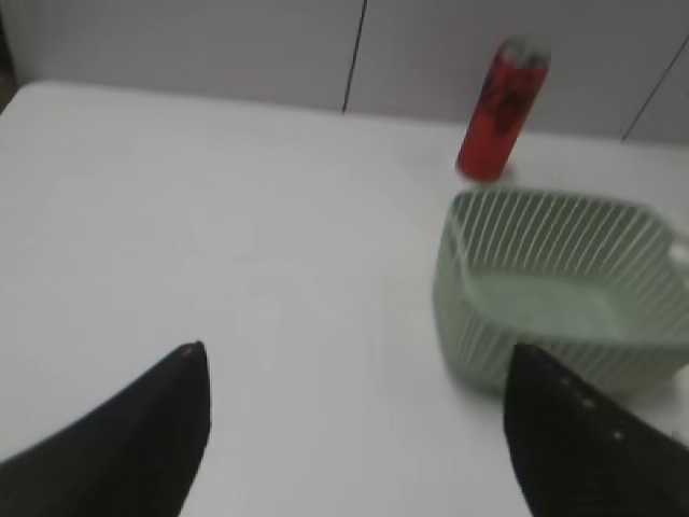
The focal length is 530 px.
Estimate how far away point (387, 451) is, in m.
0.388
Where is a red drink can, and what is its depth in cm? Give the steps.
Pixel: (500, 110)
Edges: (470, 179), (529, 46)
Span in the image = sqrt((529 - 470)^2 + (179 - 46)^2) = 145 px
True span: about 16.4 cm
Depth = focal length * true span / span in the image = 530 * 16.4 / 145 = 59.9 cm
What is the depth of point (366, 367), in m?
0.442
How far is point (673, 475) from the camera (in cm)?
7.0
